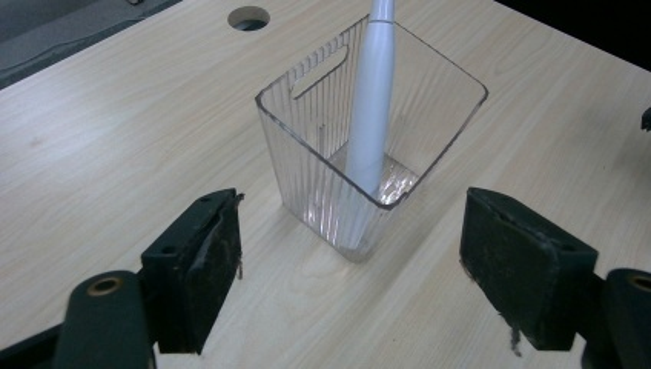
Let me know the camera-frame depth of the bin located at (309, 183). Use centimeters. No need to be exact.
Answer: 19 centimeters
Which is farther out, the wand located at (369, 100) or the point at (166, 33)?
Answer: the point at (166, 33)
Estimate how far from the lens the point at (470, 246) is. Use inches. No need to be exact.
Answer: 4 inches
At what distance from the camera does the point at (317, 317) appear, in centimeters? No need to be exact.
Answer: 23 centimeters
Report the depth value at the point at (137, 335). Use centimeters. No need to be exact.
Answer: 5 centimeters
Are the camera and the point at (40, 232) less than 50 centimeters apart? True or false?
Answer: true
